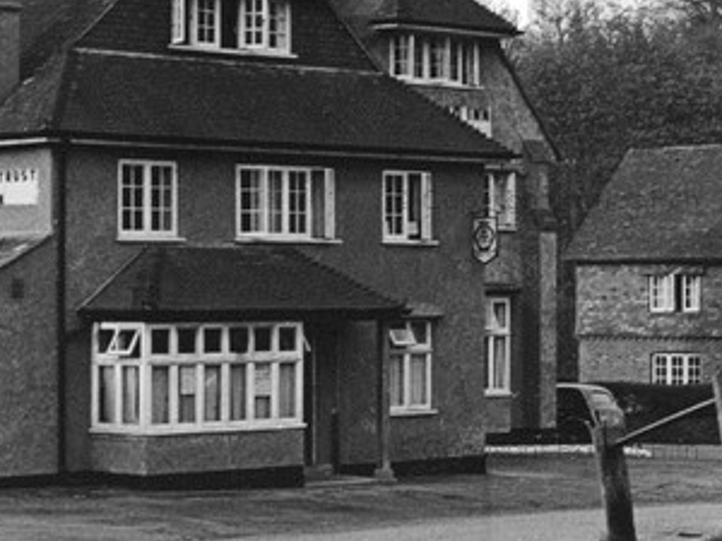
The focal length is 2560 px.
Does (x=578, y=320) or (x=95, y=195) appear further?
(x=578, y=320)

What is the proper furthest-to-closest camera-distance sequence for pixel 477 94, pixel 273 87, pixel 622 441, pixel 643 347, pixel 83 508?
1. pixel 643 347
2. pixel 477 94
3. pixel 273 87
4. pixel 83 508
5. pixel 622 441

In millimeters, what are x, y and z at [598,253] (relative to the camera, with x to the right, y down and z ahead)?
(6601, -475, 71712)

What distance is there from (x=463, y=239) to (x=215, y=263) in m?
6.86

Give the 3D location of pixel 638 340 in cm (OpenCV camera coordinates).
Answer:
(764, 191, 7089)

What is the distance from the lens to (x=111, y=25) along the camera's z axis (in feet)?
139

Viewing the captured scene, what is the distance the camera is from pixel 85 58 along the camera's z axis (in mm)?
41615

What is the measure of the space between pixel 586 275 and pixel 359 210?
28.5 meters

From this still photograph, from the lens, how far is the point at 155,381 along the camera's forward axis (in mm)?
39669

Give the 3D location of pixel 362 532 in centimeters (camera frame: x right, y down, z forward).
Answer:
(1, 348, 3410)

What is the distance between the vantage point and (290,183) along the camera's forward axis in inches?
1713

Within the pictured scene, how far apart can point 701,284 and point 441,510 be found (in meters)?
32.6

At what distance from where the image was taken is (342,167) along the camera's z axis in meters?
44.1

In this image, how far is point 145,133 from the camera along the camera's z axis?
1598 inches

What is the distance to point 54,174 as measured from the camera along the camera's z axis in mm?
39994

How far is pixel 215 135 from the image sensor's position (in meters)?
41.4

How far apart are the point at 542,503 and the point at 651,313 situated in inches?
1228

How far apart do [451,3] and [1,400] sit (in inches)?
782

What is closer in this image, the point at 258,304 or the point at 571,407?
the point at 258,304

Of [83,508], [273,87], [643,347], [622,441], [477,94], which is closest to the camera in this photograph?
[622,441]

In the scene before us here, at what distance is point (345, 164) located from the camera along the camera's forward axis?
145ft

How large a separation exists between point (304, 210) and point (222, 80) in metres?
2.68

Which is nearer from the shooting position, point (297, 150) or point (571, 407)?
point (297, 150)
